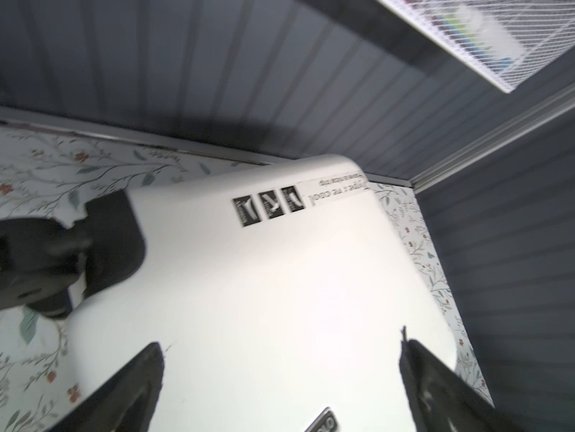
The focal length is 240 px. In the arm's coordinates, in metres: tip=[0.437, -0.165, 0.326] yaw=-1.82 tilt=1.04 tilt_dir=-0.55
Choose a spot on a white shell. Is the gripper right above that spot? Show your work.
White shell: at (273, 280)
Where the gripper would land: (218, 358)
Gap right in the picture ~ 0.041 m
Gap up in the picture ~ 0.055 m
Picture right, in the arm's axes = (cos(yaw), sin(yaw)) = (cos(-1.82), sin(-1.82)) = (-0.247, -0.969)
Picture up, in the arm's axes = (-sin(yaw), cos(yaw)) = (0.969, -0.247)
Move = gap right * picture right + gap up * picture up = 0.041 * (-0.247, -0.969) + 0.055 * (0.969, -0.247) = (0.043, -0.053) m
Target = tip + move = (0.437, -0.165) + (0.043, -0.053) = (0.480, -0.218) m
Length of the move = sqrt(0.043**2 + (-0.053)**2) = 0.068 m
Lined up (within 0.02 m)? 0.068 >= 0.02, so no
